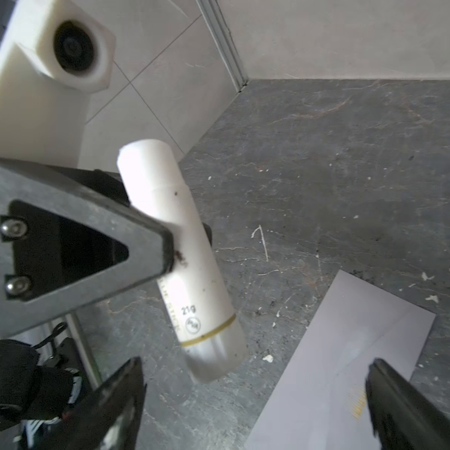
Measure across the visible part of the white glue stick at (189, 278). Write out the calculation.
Physical size ≈ 9.1 cm
Endpoints: (141, 140), (223, 375)
Size in pixels = sqrt((223 - 141)^2 + (375 - 140)^2) = 249 px
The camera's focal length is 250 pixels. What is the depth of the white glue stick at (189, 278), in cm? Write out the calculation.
Distance = focal length * physical size / size in pixels = 250 * 9.1 / 249 = 9.1 cm
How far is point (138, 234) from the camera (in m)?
0.091
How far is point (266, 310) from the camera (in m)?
0.345
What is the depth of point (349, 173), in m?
0.409
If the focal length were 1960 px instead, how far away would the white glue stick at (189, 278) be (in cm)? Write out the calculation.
Distance = focal length * physical size / size in pixels = 1960 * 9.1 / 249 = 71.6 cm
